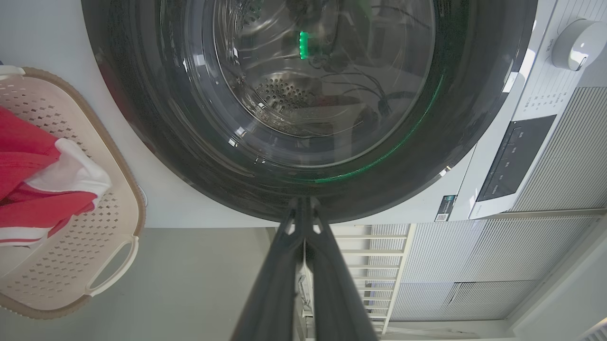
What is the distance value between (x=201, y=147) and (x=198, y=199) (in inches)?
4.62

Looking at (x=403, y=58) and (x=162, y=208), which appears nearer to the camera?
(x=403, y=58)

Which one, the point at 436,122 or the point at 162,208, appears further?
the point at 162,208

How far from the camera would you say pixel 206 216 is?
45.3cm

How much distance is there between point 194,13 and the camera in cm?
29.4

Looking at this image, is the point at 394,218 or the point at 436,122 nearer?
the point at 436,122

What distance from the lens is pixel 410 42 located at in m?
0.296

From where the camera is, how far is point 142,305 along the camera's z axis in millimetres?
623

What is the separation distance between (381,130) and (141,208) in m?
0.461

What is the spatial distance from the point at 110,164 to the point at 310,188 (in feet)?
1.168

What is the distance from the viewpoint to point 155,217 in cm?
47.6

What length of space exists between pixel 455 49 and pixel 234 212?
42.0 cm

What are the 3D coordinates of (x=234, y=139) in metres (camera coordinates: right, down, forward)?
(-0.118, -0.072, 0.392)

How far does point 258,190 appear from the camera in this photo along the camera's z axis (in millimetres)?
407

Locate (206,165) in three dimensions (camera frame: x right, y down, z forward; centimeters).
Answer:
(-16.2, -2.8, 38.3)

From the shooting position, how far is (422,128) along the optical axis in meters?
0.334

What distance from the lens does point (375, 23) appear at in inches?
11.68
